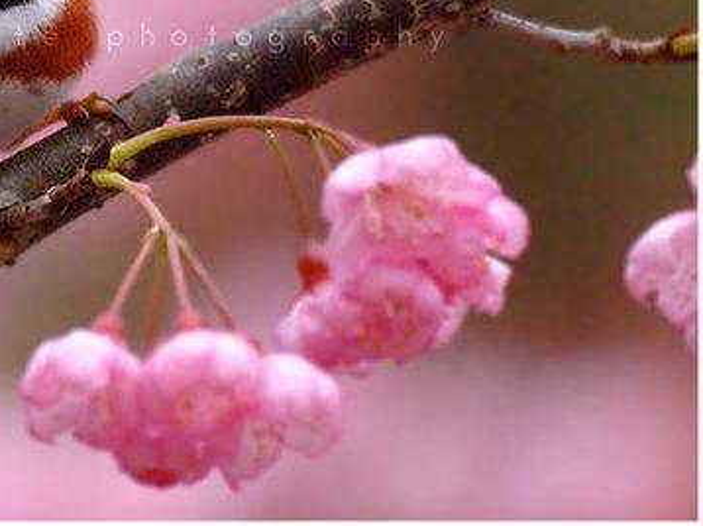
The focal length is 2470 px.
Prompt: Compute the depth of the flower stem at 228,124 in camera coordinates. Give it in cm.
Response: Approx. 33.5cm

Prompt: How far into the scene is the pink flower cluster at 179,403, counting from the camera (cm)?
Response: Approx. 32.0cm

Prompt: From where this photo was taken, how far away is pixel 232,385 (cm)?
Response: Approx. 32.1cm

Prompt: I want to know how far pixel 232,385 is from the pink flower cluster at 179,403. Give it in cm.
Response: Approx. 0.7cm

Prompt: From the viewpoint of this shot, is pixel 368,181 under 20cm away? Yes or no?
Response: No

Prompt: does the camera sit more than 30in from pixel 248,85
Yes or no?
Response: No

